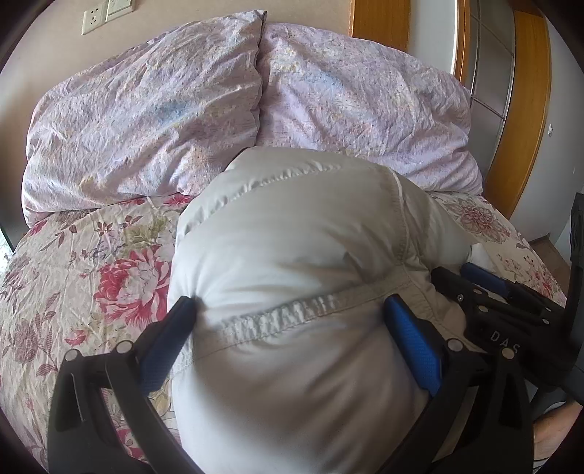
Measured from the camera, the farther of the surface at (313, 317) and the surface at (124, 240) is the surface at (124, 240).
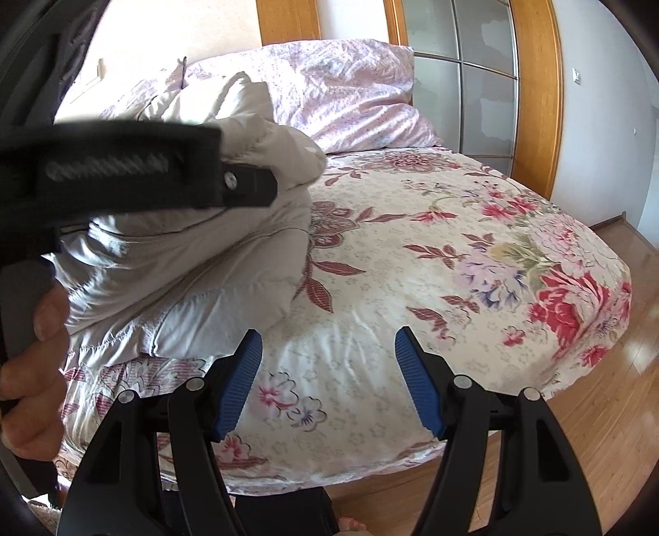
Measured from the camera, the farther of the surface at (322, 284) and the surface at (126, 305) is the surface at (322, 284).
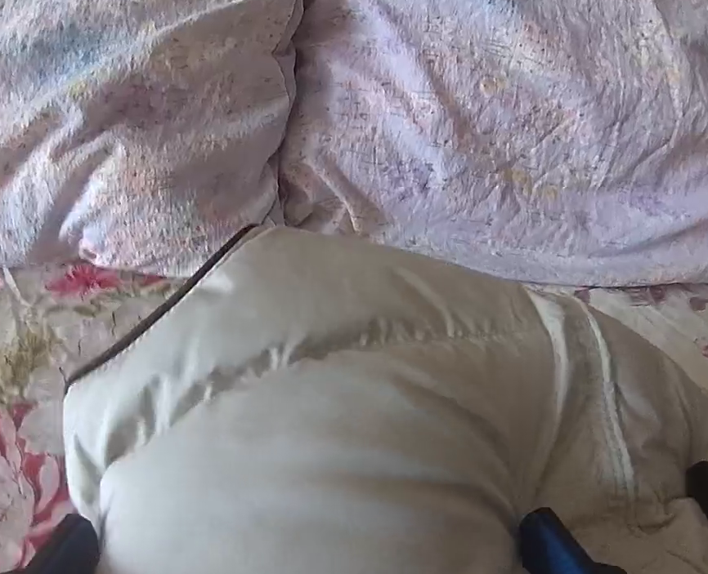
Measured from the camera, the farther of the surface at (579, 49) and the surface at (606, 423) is the surface at (579, 49).
